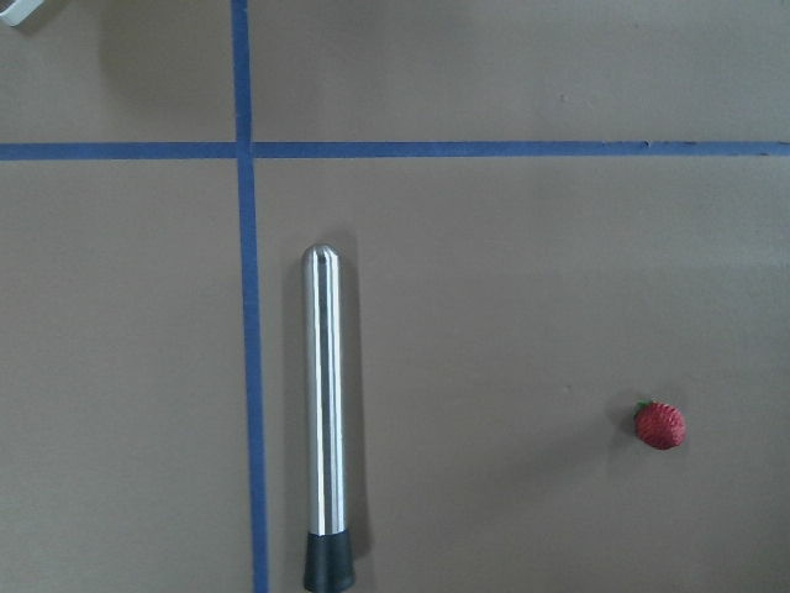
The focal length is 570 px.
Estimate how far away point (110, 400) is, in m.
0.343
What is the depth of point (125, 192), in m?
0.340
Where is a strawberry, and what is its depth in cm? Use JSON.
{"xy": [659, 423], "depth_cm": 36.9}
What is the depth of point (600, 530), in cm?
39.4
